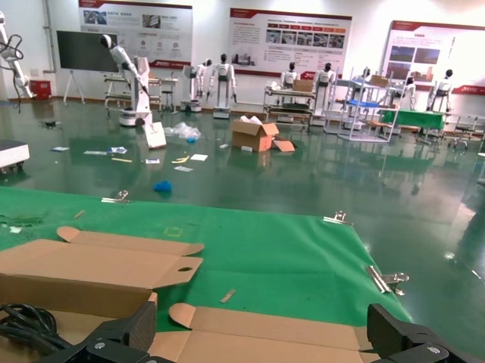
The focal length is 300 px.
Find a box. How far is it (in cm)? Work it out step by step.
Position in the image: (251, 135)
Endpoints: (233, 133), (272, 138)
Size in pixels = √((272 − 233)² + (138 − 133)²) = 39 px
True size ≈ 58.6 cm
Depth = focal length × true size / size in pixels = 300 × 58.6 / 39 = 450.8 cm
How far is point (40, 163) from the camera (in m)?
3.02
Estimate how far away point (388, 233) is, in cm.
236.3
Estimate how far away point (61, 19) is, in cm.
609.8
